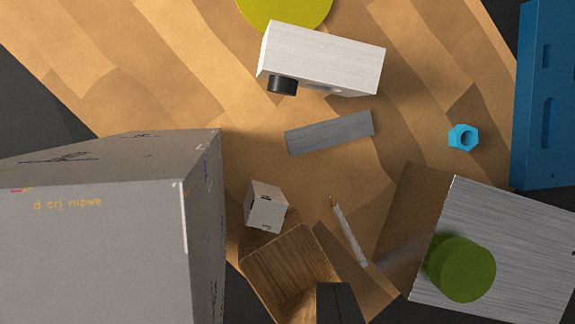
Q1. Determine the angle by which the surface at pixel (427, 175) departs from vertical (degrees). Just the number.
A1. 0

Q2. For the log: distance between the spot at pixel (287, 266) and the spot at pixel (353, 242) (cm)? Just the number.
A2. 8

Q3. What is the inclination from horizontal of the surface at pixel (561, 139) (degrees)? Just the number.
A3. 0

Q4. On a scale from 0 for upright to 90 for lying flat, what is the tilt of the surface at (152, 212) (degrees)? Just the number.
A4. 90

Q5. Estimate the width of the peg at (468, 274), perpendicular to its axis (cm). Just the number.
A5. 5

